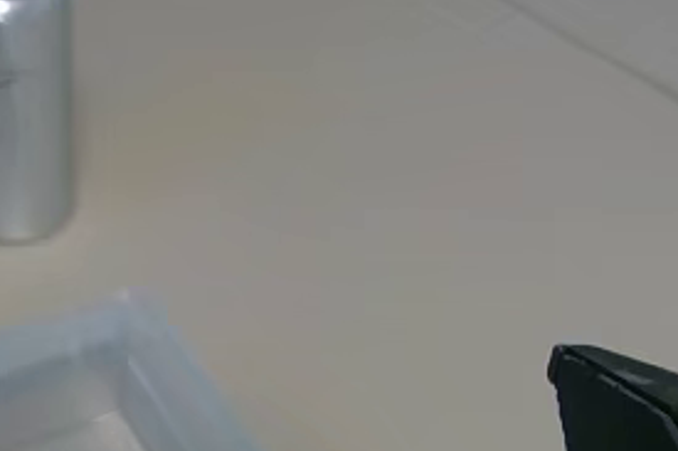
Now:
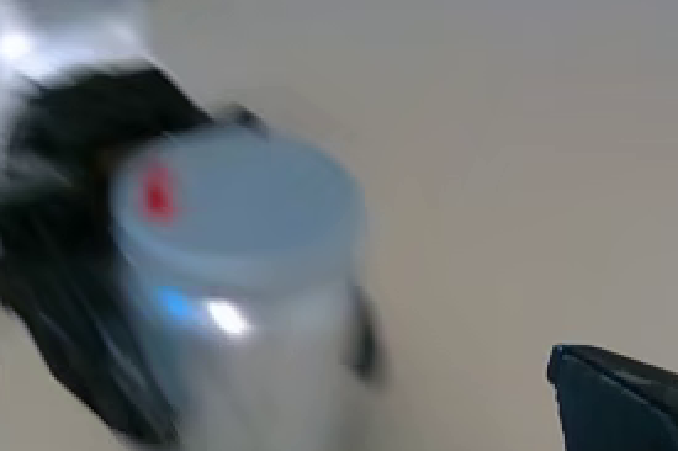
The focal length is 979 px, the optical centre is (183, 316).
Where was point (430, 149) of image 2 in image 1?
out of view
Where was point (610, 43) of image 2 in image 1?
out of view
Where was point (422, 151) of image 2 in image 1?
out of view
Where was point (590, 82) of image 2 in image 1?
out of view
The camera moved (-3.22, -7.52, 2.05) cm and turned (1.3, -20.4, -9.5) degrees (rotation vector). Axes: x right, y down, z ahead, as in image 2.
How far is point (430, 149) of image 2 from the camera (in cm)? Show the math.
In image 1: out of view, so can't triangulate
Depth by eye ~ 52.9 cm
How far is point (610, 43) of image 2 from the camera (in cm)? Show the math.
In image 1: out of view, so can't triangulate
Depth by eye ~ 61.2 cm
